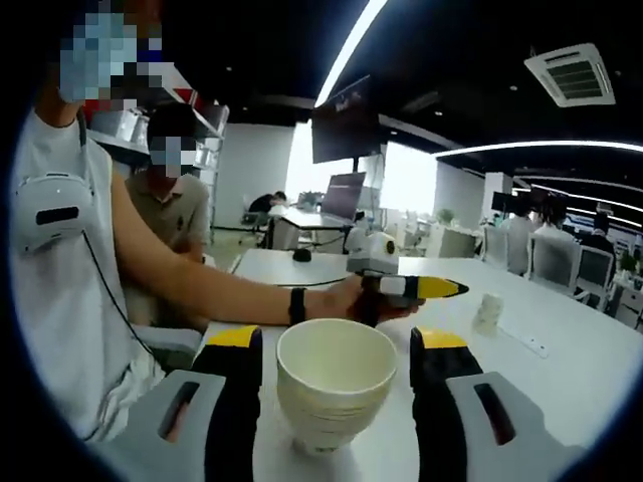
How far away from the viewer does the surface at x=441, y=273 sit? No need to be exact.

around 0.73 m

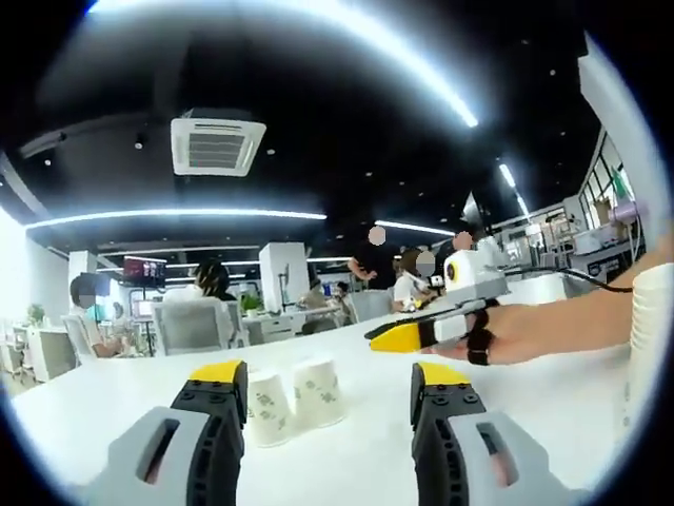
How far away from the viewer does the surface at x=492, y=373 sit? No need to be exact.

around 0.24 m

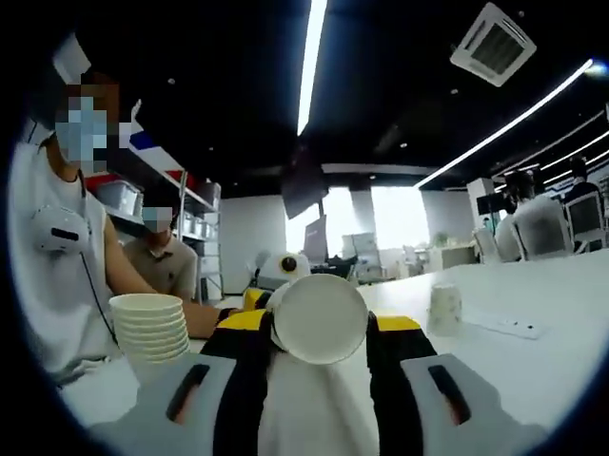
How far away from the viewer does the surface at x=166, y=176 sit? No need to be exact.

around 1.70 m

